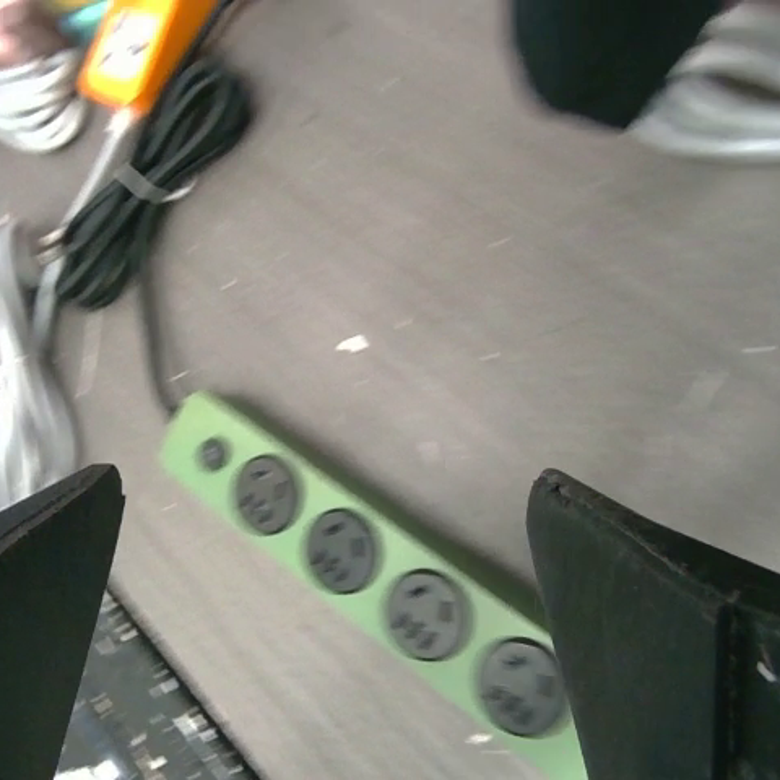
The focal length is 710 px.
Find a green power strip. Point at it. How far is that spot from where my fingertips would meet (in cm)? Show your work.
Where the fingertips would meet: pixel (318, 483), depth ≈ 14.9 cm
Green power strip: pixel (472, 645), depth ≈ 27.1 cm
Forward = object depth − fingertip depth = 27.1 − 14.9 = 12.2 cm
Right of the fingertips ≈ 5.7 cm
Down from the fingertips ≈ 7.8 cm
Straight-line distance = √(forward² + right² + down²) = √(12.2² + 5.7² + 7.8²) = 15.6 cm
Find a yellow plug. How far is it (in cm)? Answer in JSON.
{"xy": [132, 80], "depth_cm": 38.3}
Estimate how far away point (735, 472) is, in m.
0.260
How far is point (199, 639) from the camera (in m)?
0.367
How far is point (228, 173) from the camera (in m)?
0.385
